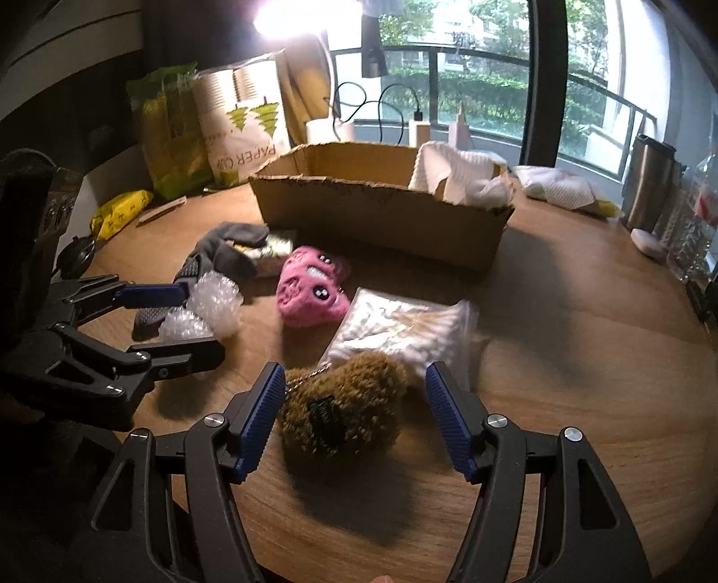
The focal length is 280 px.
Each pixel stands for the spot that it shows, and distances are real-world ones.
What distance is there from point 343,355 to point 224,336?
0.091m

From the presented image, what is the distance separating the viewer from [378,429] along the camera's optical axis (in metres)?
0.112

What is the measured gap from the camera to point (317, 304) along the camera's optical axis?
185 mm

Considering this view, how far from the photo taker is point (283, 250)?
231mm

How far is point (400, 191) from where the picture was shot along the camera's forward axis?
0.661 ft

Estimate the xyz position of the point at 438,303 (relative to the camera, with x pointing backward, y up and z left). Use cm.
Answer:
(-20.8, -0.8, -6.5)

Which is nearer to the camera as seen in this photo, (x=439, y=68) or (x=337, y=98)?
(x=337, y=98)

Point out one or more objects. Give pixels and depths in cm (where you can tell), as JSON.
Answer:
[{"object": "white towel", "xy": [457, 175], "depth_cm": 19.2}, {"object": "pink plush", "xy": [309, 287], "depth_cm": 18.9}, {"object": "white cloth", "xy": [556, 188], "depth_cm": 31.2}, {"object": "olive-brown plush", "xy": [345, 412], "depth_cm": 11.5}, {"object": "steel tumbler", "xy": [650, 179]}, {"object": "bubble wrap roll", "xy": [206, 309], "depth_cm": 17.3}]

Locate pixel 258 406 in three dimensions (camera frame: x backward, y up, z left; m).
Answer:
(-0.086, -0.039, 0.033)

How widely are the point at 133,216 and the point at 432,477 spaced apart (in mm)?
584

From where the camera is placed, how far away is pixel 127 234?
0.352 meters

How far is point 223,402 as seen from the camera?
0.519 feet

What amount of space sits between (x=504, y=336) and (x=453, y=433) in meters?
0.127

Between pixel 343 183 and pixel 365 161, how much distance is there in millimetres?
137

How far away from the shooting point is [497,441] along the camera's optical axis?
0.064 meters

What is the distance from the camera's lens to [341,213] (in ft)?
0.808

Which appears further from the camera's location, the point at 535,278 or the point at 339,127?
the point at 339,127

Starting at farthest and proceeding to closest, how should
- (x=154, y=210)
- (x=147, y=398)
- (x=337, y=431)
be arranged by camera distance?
1. (x=154, y=210)
2. (x=147, y=398)
3. (x=337, y=431)
